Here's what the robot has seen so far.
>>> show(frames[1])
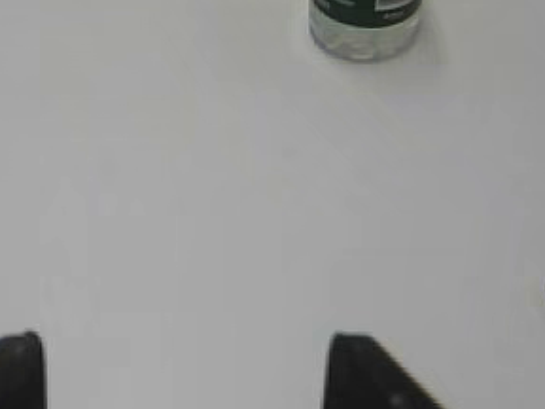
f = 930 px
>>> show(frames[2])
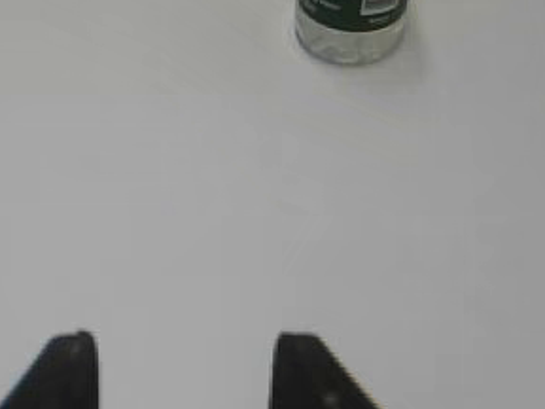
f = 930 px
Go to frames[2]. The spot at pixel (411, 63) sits 50 cm from the camera.
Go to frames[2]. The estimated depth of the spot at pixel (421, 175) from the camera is 46 cm.
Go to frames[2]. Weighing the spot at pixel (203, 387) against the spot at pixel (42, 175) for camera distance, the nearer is the spot at pixel (203, 387).
